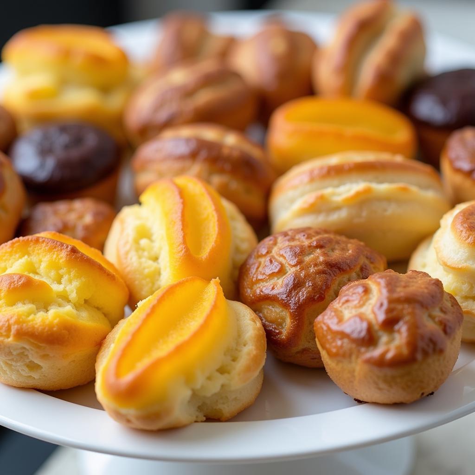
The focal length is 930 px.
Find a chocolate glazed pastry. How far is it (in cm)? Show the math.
Pixel: (67, 162)
Edge pixels: (10, 156), (117, 166)
Size in the image = √((117 - 10)² + (166 - 156)²) = 107 px
Physical size ≈ 5.0 cm
Depth = focal length · physical size / size in the image = 930 · 5.0 / 107 = 43.5 cm
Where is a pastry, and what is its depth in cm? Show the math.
Pixel: (361, 200)
Edge pixels: (272, 193), (450, 205)
Size in the image = √((450 - 272)² + (205 - 193)²) = 178 px
Physical size ≈ 7.2 cm
Depth = focal length · physical size / size in the image = 930 · 7.2 / 178 = 37.6 cm
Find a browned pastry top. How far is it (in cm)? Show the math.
Pixel: (390, 318)
Edge pixels: (314, 329), (461, 310)
Size in the image = √((461 - 314)² + (329 - 310)²) = 148 px
Physical size ≈ 4.9 cm
Depth = focal length · physical size / size in the image = 930 · 4.9 / 148 = 30.8 cm
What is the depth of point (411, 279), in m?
0.319
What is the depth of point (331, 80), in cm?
46.4
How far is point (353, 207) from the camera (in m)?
0.369
